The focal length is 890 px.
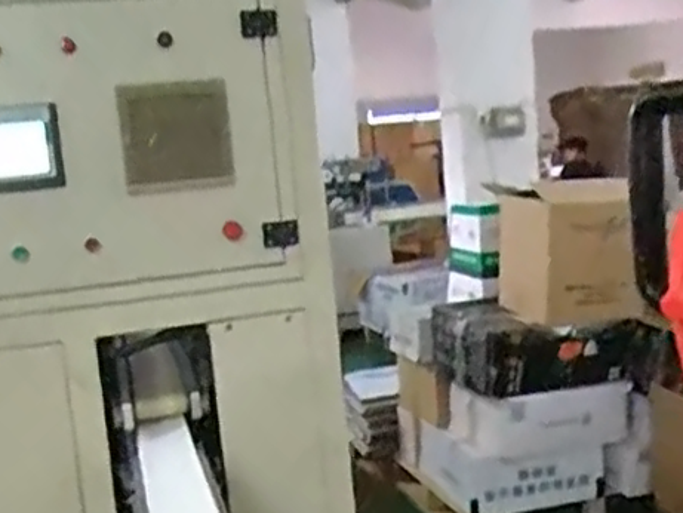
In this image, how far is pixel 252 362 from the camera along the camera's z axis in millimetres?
1730

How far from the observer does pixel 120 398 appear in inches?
67.25

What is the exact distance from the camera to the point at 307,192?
1.749 meters

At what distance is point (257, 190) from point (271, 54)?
0.264 metres

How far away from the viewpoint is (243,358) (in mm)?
1732

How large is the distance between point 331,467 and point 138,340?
464 mm

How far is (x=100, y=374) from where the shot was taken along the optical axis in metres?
1.698

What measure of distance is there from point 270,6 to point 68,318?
71.0 cm

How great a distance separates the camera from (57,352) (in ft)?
5.564

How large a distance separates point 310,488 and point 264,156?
0.654m

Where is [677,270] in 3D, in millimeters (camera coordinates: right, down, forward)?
(177, 7, 472)

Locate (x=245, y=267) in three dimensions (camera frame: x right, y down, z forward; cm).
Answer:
(-19.1, 2.2, 176.8)

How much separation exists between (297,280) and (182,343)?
0.979 feet

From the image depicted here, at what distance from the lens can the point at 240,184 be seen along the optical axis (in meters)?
1.773

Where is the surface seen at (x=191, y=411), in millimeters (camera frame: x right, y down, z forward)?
(-305, 316, 1818)

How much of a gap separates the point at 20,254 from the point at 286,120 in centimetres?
56.1

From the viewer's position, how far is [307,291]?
1681 millimetres

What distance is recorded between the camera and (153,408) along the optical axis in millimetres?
1793
